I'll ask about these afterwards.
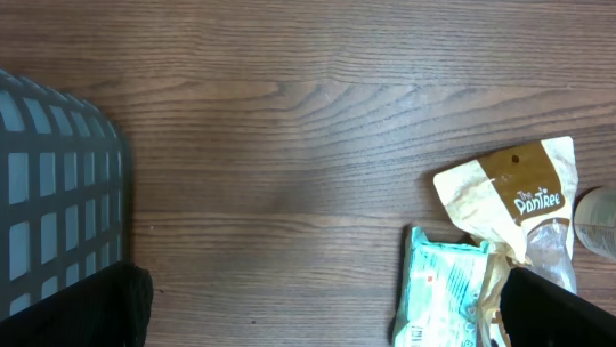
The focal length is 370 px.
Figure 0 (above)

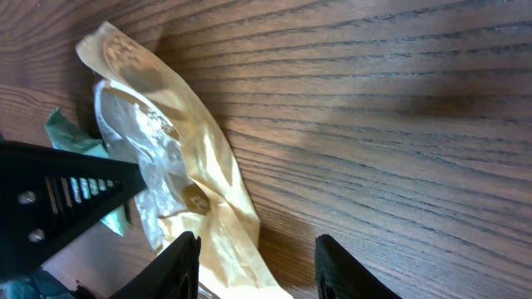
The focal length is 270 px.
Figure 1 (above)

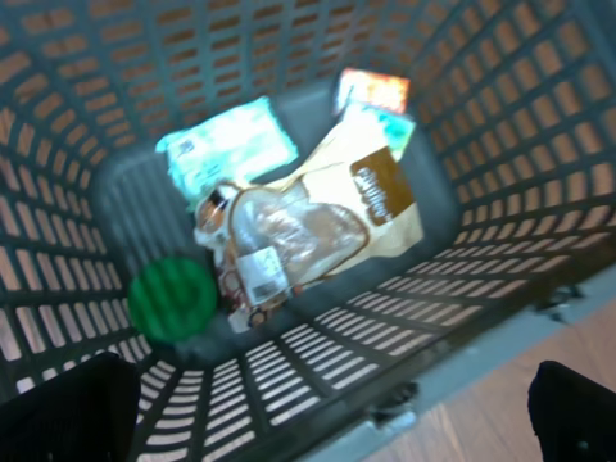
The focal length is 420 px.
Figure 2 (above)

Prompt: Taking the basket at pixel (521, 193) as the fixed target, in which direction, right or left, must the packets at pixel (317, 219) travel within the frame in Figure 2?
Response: Right

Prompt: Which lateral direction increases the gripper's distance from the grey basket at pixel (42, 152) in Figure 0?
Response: Right

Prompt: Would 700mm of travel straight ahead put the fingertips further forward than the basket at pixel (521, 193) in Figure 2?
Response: Yes

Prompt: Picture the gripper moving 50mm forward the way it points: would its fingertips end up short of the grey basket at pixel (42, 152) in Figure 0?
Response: Yes

